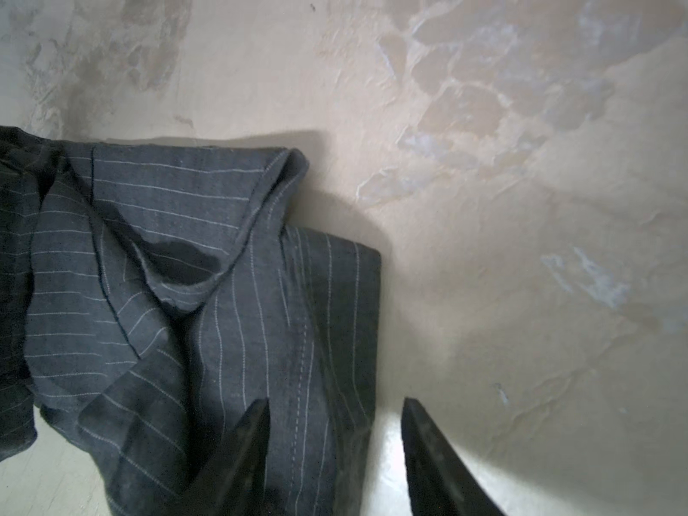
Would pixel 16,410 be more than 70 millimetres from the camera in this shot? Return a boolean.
True
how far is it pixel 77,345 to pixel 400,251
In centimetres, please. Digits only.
18.9
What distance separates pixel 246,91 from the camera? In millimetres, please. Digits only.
154
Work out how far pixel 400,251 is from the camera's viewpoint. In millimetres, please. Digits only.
122
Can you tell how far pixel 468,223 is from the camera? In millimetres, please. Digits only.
113
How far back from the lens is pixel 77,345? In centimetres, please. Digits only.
16.3
